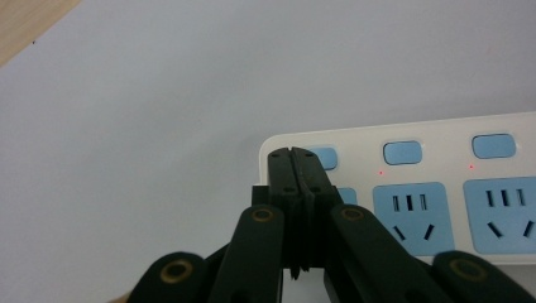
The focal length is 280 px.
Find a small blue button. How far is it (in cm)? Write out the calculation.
Pixel: (492, 145)
Edges: (494, 134), (494, 157)
Apparent size = 157 - 134 = 23 px
Physical size: about 1.1 cm
Distance = focal length * physical size / apparent size = 280 * 1.1 / 23 = 13.4 cm
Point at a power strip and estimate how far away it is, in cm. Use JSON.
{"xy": [440, 174], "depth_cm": 13.5}
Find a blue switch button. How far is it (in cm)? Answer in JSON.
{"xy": [326, 154], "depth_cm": 14.6}
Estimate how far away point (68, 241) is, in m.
0.193
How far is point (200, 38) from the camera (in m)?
0.204
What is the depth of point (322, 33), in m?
0.190
